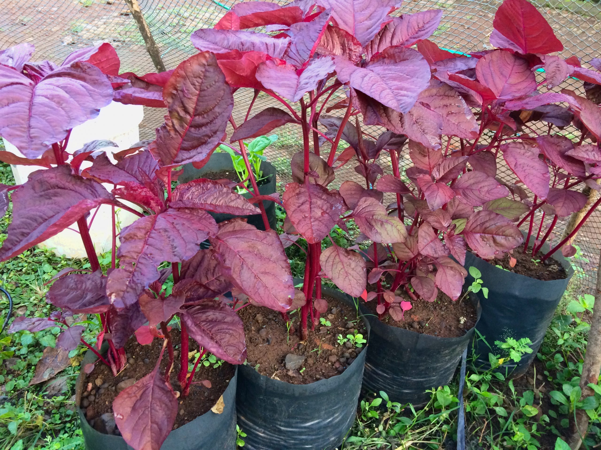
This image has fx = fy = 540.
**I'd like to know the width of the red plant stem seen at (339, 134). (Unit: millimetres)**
Edge to edge, the red plant stem seen at (339, 134) spans 8 millimetres.

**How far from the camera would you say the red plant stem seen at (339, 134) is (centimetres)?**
The red plant stem seen at (339, 134) appears at a camera distance of 78.1 centimetres.

